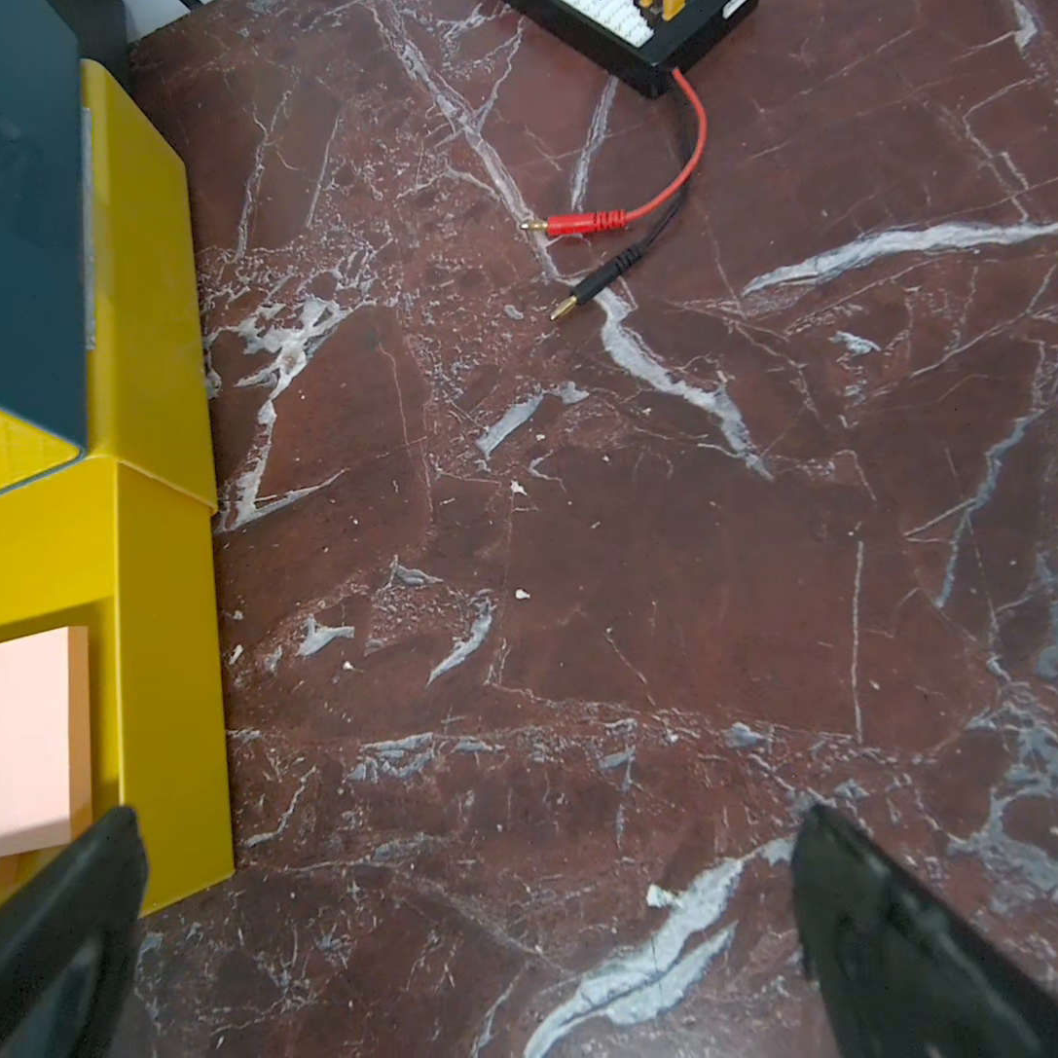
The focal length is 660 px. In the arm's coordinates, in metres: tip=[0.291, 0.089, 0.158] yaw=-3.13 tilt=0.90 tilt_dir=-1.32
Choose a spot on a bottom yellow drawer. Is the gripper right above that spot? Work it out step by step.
Bottom yellow drawer: at (87, 549)
Going straight down, the gripper lands at: (587, 797)
Error right in the image ≈ -0.227 m
Error up in the image ≈ 0.095 m
Image right, in the arm's axes = (cos(yaw), sin(yaw)) = (cos(-3.13), sin(-3.13)) = (-1.000, -0.012)
Image up, in the arm's axes = (-sin(yaw), cos(yaw)) = (0.012, -1.000)
Move = error right * image right + error up * image up = -0.227 * (-1.000, -0.012) + 0.095 * (0.012, -1.000) = (0.228, -0.092) m
Goal = tip + move = (0.291, 0.089) + (0.228, -0.092) = (0.519, -0.003) m
Length of the move = sqrt(0.228^2 + (-0.092)^2) = 0.246 m
Lined up (within 0.02 m)? 0.246 >= 0.02, so no
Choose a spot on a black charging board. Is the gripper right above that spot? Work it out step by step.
Black charging board: at (723, 1)
Going straight down, the gripper lands at: (587, 797)
Error right in the image ≈ 0.084 m
Error up in the image ≈ 0.302 m
Image right, in the arm's axes = (cos(yaw), sin(yaw)) = (cos(-3.13), sin(-3.13)) = (-1.000, -0.012)
Image up, in the arm's axes = (-sin(yaw), cos(yaw)) = (0.012, -1.000)
Move = error right * image right + error up * image up = 0.084 * (-1.000, -0.012) + 0.302 * (0.012, -1.000) = (-0.080, -0.303) m
Goal = tip + move = (0.291, 0.089) + (-0.080, -0.303) = (0.211, -0.214) m
Length of the move = sqrt((-0.080)^2 + (-0.303)^2) = 0.313 m
Lined up (within 0.02 m)? 0.313 >= 0.02, so no
